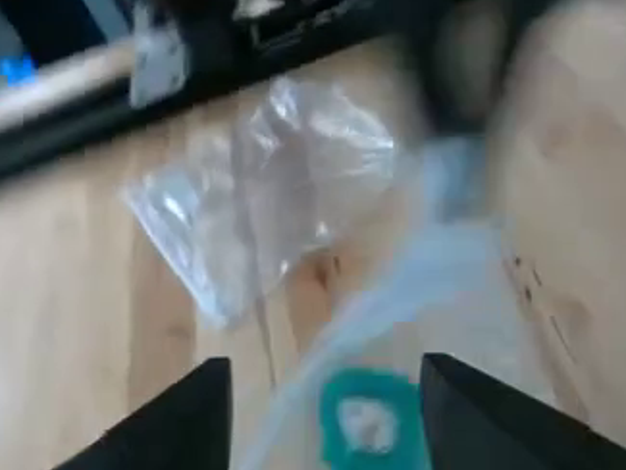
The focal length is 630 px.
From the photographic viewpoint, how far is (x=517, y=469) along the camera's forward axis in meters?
0.072

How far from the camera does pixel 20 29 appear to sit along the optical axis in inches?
85.51

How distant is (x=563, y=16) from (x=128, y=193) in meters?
0.330

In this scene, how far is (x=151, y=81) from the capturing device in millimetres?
521

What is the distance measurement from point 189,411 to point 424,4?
114mm

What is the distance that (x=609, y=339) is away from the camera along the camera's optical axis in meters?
0.279

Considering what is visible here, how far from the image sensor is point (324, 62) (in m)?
0.499

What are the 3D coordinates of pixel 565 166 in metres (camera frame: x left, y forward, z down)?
(-0.137, 0.353, -0.037)

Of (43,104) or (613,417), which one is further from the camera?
(43,104)

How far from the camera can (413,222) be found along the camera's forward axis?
360 mm

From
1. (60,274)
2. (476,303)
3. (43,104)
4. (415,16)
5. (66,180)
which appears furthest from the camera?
(43,104)

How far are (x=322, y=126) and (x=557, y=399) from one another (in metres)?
0.239

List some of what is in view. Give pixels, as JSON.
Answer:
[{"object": "teal roll", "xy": [366, 451]}]

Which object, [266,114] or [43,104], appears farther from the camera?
[43,104]

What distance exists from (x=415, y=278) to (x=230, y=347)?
107 millimetres

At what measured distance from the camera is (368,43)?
495mm

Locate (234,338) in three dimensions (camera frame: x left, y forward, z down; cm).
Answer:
(4.4, 34.3, 5.7)

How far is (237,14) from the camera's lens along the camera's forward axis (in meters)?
0.489
